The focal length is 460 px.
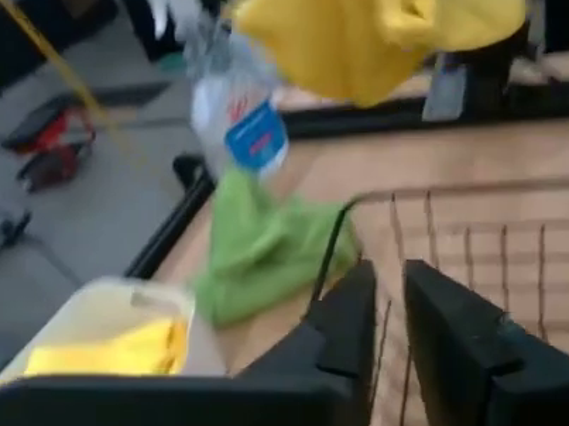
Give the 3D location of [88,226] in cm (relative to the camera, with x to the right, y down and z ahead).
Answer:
(-103.6, 7.1, 261.2)

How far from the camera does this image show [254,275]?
44.5 cm

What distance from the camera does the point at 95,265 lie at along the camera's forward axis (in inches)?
89.81

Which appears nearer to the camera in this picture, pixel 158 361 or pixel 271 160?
pixel 158 361

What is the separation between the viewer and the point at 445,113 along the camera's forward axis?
1.883 ft

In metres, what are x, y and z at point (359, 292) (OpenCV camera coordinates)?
(0.014, 0.015, 0.084)

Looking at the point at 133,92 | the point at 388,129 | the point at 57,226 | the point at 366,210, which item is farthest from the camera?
the point at 133,92

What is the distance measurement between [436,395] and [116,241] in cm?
246.0

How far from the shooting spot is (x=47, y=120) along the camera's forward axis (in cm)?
315.5

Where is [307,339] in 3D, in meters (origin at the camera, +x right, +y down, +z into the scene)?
(0.004, 0.019, 0.068)

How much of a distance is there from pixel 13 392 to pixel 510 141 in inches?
22.50

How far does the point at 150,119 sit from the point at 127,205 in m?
1.14

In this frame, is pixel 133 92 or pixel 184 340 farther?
pixel 133 92

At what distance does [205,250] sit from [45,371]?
21.8 centimetres

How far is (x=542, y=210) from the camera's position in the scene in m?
0.42

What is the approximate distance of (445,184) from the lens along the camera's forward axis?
502 millimetres

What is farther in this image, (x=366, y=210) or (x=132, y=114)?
(x=132, y=114)

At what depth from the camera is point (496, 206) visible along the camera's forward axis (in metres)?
0.45

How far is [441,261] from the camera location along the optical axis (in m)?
0.42

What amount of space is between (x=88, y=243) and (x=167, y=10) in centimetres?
215.7

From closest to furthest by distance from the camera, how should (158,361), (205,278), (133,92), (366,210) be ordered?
1. (158,361)
2. (205,278)
3. (366,210)
4. (133,92)

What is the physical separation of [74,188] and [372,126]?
2788 mm

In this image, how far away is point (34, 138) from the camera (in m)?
3.11
